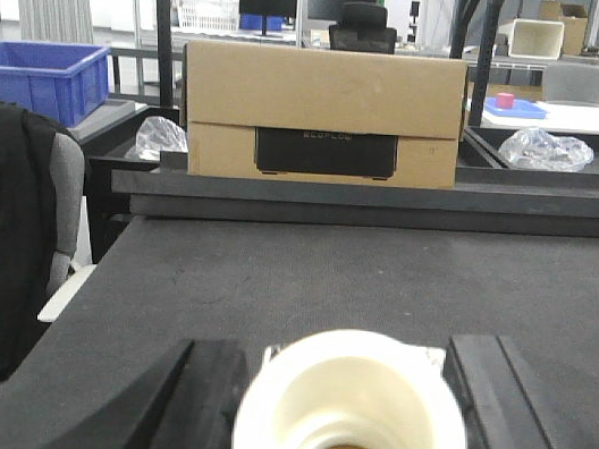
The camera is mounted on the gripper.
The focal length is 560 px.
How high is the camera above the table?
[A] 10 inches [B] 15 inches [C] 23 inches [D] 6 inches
[B] 15 inches
